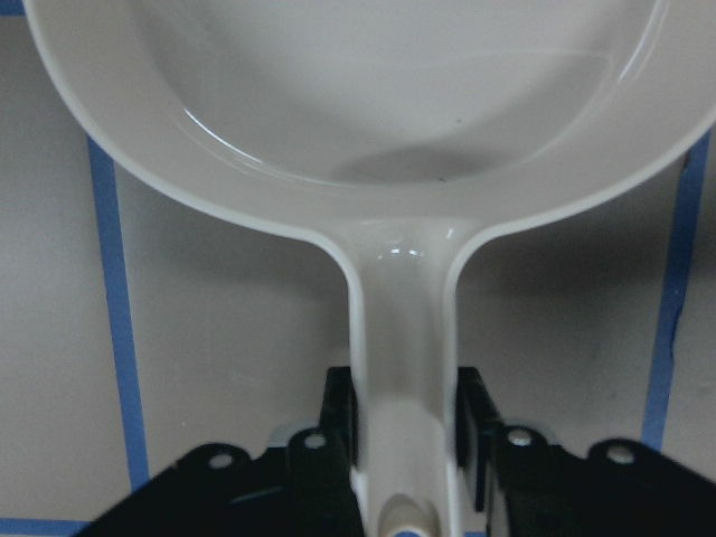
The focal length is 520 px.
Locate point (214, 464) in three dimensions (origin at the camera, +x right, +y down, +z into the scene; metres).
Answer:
(-0.029, 0.038, 0.101)

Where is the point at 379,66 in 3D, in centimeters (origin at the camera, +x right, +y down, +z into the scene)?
(0.5, -7.5, 19.5)

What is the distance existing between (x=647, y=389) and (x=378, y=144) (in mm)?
160

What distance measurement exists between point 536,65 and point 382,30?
59 mm

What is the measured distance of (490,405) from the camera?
129mm

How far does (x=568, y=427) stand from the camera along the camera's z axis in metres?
0.238

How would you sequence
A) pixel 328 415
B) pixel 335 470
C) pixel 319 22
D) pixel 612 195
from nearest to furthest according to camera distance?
pixel 335 470 < pixel 328 415 < pixel 612 195 < pixel 319 22

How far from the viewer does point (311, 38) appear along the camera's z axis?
0.632ft

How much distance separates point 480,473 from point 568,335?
0.409 feet

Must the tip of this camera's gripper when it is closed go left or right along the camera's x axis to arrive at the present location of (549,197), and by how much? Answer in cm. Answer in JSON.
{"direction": "right", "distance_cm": 4.5}

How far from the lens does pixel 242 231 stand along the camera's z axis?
0.220 meters

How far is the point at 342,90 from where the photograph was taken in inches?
7.78

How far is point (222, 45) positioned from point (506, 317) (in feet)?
0.515

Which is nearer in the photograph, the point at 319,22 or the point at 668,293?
the point at 319,22

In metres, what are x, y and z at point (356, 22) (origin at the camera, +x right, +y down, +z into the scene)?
(-0.004, -0.089, 0.191)

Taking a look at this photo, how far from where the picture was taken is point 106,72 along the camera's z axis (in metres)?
0.169

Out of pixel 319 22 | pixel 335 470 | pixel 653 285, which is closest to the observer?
pixel 335 470

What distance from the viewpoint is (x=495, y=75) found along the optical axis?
19.6 centimetres

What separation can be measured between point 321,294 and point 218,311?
1.81 inches

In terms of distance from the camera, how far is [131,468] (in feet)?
0.816

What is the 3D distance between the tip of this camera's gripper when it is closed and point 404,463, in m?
0.020

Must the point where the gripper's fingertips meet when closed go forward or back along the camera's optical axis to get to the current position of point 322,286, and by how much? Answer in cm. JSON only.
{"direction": "forward", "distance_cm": 6.6}

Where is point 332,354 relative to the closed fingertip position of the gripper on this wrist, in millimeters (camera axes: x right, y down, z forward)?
(-27, 0, 73)

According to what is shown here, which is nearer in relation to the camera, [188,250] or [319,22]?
[319,22]

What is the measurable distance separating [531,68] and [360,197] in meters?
0.080

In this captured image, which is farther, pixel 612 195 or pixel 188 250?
pixel 188 250

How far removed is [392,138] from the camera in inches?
7.93
